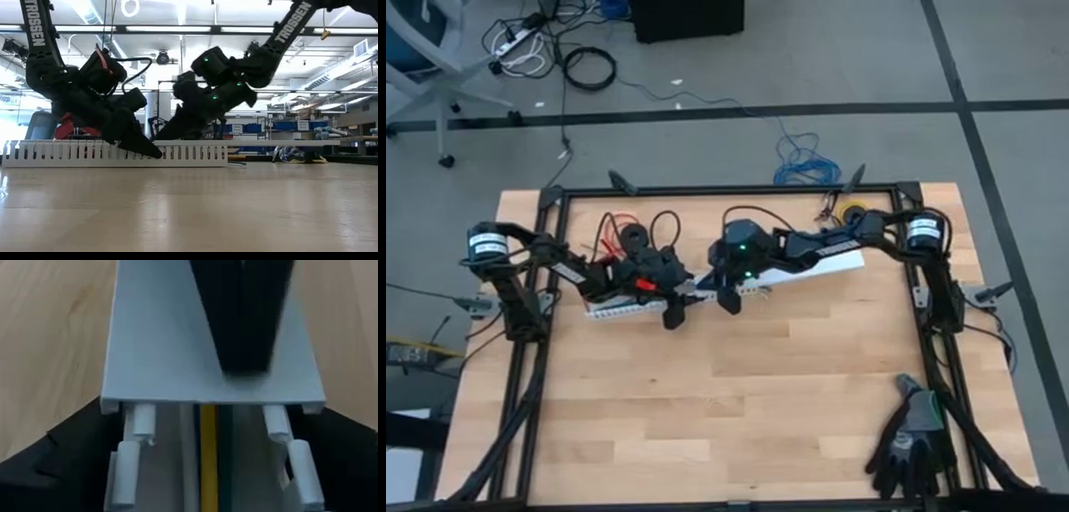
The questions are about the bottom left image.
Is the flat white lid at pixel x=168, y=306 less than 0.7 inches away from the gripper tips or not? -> No.
